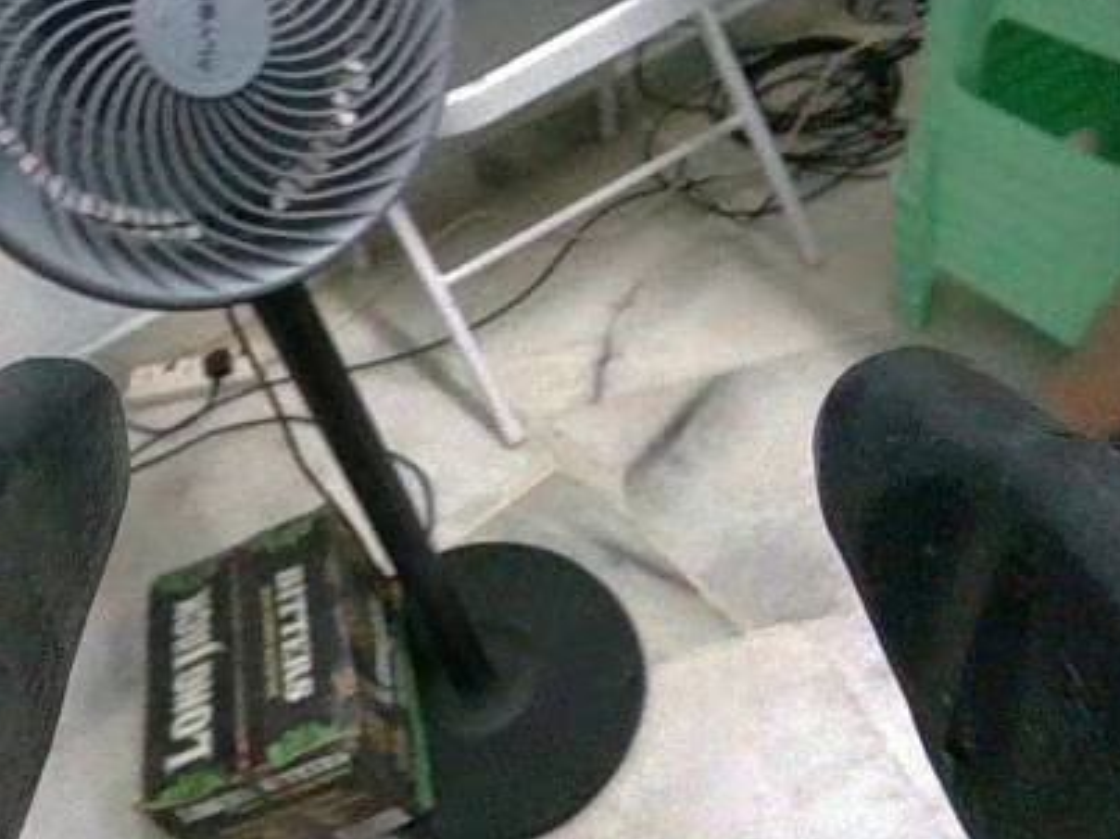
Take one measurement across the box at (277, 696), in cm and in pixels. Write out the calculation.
True span ≈ 21.8 cm
Edge pixels: (147, 719), (413, 673)
Span in the image = √((413 − 147)² + (719 − 673)²) = 270 px
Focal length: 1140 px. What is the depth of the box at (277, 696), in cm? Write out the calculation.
Depth = focal length × true span / span in the image = 1140 × 21.8 / 270 = 92.0 cm
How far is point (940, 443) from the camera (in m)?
0.081
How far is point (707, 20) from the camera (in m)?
1.155
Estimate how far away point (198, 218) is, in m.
0.528
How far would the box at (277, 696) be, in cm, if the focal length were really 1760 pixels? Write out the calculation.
Depth = focal length × true span / span in the image = 1760 × 21.8 / 270 = 142.1 cm
